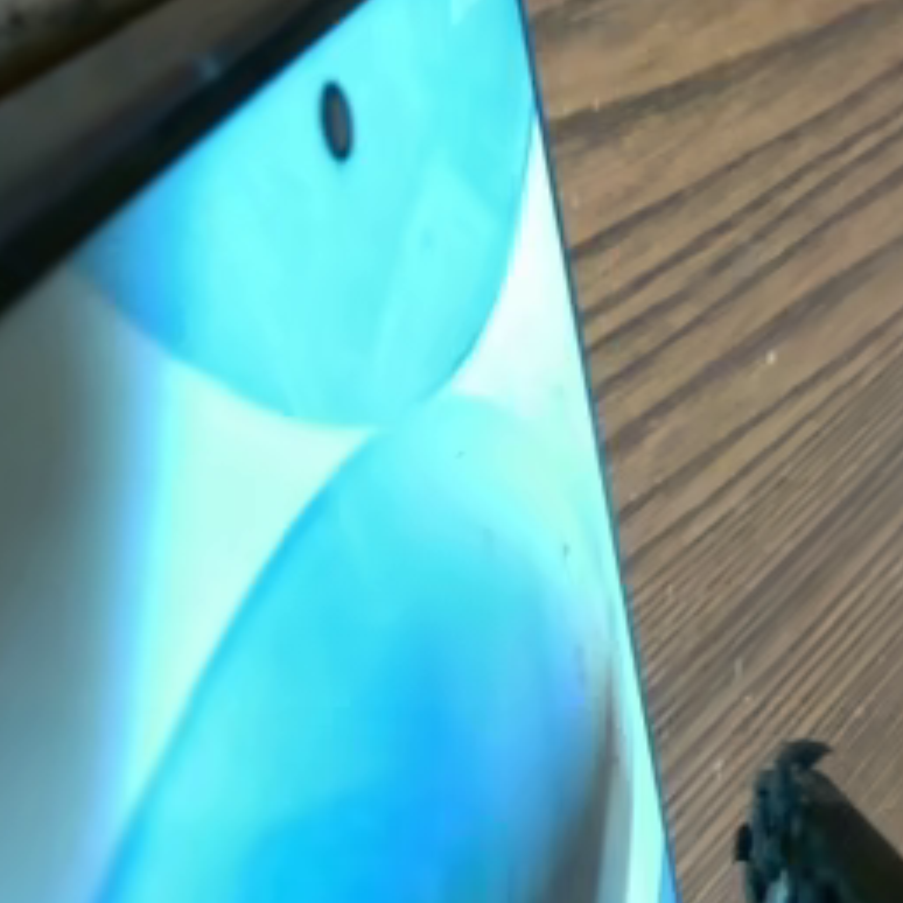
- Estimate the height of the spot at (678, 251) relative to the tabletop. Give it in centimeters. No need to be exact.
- 0 cm
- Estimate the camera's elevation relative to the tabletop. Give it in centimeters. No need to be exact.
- 7 cm
